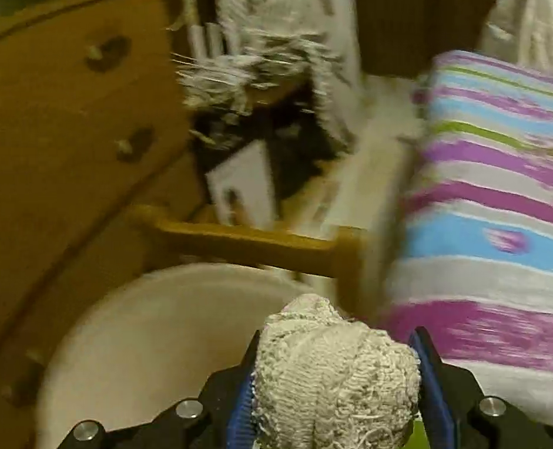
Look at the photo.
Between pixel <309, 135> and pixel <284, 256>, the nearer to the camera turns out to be pixel <284, 256>.
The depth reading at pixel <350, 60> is 64.5 in.
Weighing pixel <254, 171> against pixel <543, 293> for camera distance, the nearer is pixel <543, 293>.
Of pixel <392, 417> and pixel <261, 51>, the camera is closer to pixel <392, 417>.
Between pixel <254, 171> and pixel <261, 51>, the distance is 18.0 in.
